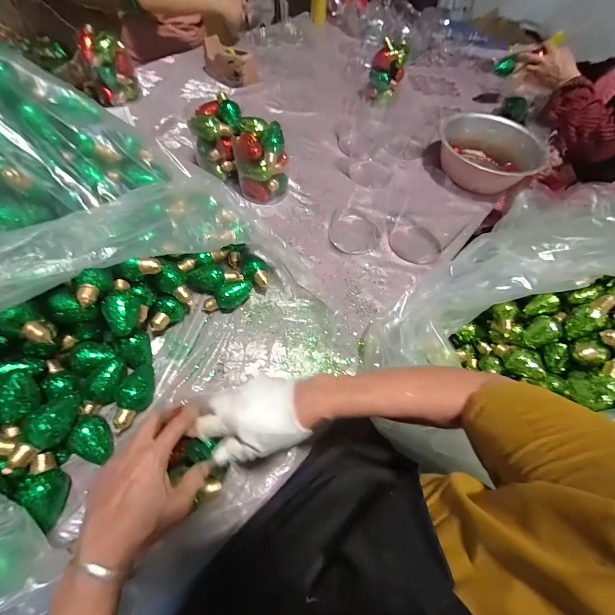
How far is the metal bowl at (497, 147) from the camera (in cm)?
84.9
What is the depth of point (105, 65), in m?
0.818
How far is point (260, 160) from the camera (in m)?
0.655
